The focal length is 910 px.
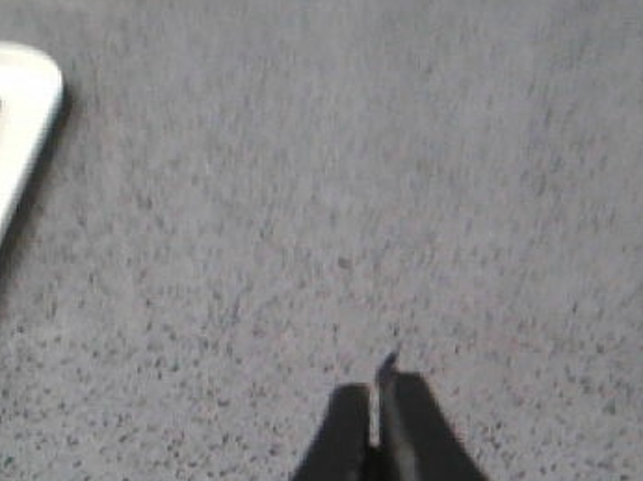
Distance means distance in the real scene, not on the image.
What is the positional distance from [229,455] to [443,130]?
19.7 centimetres

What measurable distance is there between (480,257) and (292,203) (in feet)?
0.265

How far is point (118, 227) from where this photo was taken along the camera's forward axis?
1.197 feet

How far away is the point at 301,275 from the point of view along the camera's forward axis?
348mm

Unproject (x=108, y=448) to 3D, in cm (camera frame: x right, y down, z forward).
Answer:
(-6.5, 6.4, 29.0)

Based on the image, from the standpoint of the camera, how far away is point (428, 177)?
39.5 cm

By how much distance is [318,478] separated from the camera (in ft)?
0.294

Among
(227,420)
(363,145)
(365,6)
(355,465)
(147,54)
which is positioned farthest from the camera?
(365,6)

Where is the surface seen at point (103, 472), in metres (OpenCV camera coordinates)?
(-0.065, 0.070, 0.284)

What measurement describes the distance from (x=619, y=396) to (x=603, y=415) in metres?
0.011

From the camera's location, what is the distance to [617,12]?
0.514 meters

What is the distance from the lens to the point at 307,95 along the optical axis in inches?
17.32

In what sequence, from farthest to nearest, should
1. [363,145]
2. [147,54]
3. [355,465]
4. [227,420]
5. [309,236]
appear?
[147,54]
[363,145]
[309,236]
[227,420]
[355,465]

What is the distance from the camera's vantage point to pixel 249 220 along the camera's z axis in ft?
1.217

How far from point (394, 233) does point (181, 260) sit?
85 millimetres

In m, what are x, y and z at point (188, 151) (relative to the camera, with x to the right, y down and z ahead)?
(-0.058, -0.039, 0.403)

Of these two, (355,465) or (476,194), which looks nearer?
(355,465)

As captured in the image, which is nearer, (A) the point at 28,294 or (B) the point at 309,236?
(A) the point at 28,294

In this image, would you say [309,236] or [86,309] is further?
[309,236]

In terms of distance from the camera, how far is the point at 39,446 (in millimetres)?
290

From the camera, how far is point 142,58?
1.504 feet

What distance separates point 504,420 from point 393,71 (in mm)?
215
